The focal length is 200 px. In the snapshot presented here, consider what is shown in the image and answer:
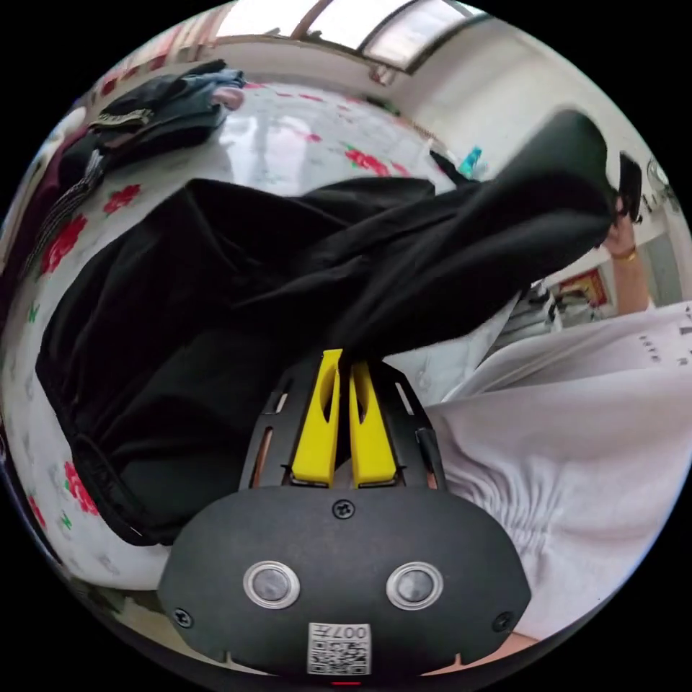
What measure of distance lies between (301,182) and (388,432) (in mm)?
475

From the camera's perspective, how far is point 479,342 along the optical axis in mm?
461

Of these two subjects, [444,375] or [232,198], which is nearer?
[232,198]

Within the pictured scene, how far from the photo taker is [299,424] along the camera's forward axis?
76 mm

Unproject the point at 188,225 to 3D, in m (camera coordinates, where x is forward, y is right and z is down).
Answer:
(0.120, -0.137, -0.108)

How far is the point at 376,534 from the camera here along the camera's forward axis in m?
0.040

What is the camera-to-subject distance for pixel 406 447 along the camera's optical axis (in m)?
0.069

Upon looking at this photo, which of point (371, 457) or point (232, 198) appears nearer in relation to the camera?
point (371, 457)

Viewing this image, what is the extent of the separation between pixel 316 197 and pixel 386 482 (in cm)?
34.6

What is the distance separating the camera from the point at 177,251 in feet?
0.410

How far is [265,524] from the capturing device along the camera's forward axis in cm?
4.0

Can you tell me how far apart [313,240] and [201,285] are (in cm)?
15.6

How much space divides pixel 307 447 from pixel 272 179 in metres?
0.467

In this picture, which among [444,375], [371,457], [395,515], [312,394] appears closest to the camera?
[395,515]

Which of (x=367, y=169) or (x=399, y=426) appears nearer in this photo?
(x=399, y=426)

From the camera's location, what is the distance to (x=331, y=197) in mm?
261

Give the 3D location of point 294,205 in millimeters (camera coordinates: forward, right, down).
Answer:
(197, -65, -174)

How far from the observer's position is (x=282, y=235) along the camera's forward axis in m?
0.216

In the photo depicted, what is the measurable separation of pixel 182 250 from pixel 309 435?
184 millimetres

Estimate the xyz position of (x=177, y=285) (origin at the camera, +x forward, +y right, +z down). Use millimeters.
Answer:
(137, -152, -60)

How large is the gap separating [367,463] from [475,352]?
48.8 centimetres

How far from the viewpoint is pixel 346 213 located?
0.269 meters

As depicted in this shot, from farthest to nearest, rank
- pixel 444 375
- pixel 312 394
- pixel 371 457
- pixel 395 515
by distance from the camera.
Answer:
1. pixel 444 375
2. pixel 312 394
3. pixel 371 457
4. pixel 395 515
